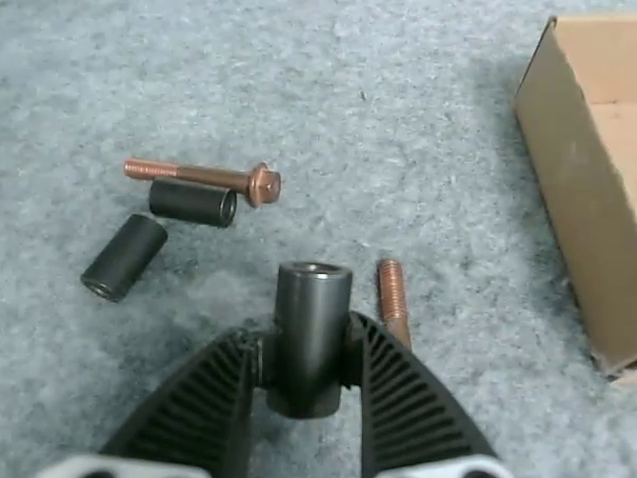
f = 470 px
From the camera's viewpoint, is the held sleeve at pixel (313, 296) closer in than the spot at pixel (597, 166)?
Yes.
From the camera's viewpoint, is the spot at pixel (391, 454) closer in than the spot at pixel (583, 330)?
Yes.
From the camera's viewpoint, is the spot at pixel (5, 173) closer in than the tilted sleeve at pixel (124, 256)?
No.
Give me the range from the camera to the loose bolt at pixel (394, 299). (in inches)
7.3
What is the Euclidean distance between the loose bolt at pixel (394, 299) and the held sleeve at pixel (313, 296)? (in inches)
2.9
